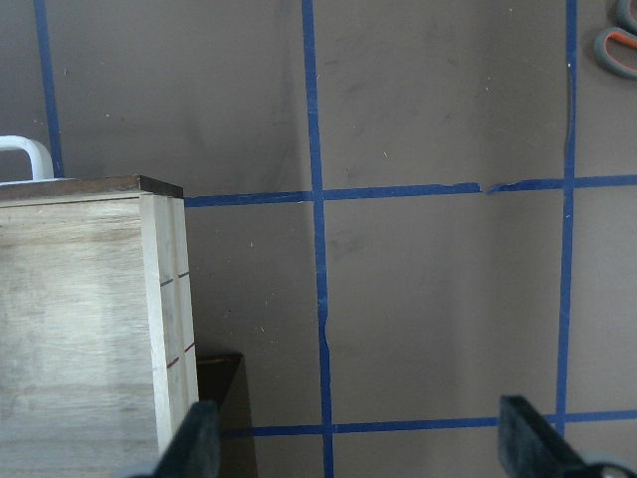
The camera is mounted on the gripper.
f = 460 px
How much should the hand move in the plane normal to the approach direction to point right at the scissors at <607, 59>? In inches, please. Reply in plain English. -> In the gripper's own frame, pointing the fingers straight at the scissors at <607, 59> calls for a shift of 9.5 in right and 7.6 in up.
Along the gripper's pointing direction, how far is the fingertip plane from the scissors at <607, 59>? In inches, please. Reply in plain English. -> Along where the gripper points, the separation between its tips and the scissors at <607, 59> is 10.7 in.
